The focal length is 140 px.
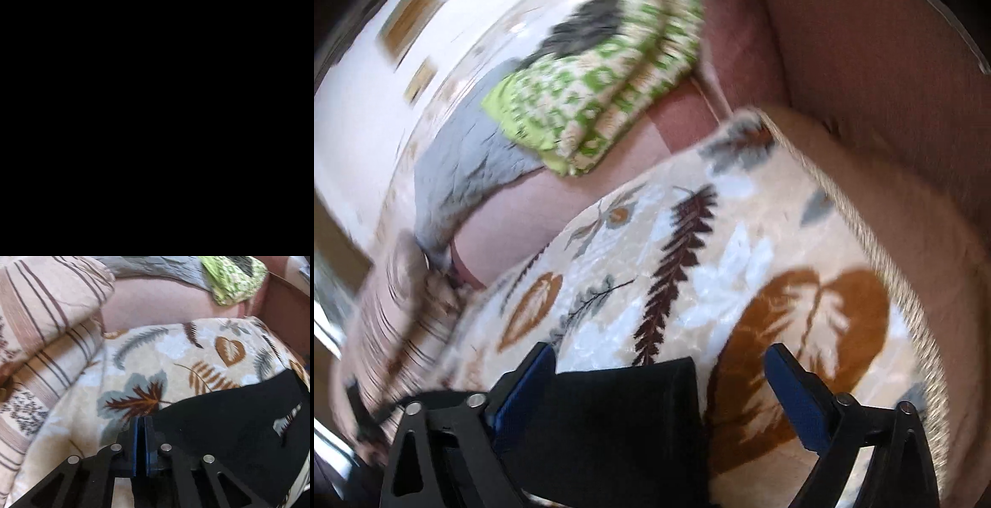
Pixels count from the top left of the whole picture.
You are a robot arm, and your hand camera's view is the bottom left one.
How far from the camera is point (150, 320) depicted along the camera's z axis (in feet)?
1.509

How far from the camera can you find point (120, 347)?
34.2 cm

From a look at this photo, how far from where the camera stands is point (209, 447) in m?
0.121

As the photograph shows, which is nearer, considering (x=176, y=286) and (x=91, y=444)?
(x=91, y=444)

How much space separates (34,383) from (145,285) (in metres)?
0.434

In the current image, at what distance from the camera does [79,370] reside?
251 mm

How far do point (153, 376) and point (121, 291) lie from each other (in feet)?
1.046

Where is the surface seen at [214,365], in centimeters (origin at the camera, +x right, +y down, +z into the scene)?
(14.5, -4.0, 31.1)

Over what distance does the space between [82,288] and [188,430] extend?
23.0 cm

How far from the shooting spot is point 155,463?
0.064 metres

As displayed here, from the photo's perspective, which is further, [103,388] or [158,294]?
[158,294]

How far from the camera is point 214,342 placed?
1.248 ft

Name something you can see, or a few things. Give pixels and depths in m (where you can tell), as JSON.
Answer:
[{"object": "leaf-print blanket", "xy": [170, 354], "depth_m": 0.328}, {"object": "pink-brown sofa", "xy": [158, 302], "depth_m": 0.429}, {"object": "grey quilt", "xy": [135, 257]}]

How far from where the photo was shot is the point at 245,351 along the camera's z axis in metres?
0.367

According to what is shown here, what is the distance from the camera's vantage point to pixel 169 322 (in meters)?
0.483

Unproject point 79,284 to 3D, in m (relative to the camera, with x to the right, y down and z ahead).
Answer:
(-0.106, -0.145, 0.144)

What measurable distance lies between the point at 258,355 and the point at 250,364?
3.29 inches

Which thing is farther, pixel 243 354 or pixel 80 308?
pixel 243 354
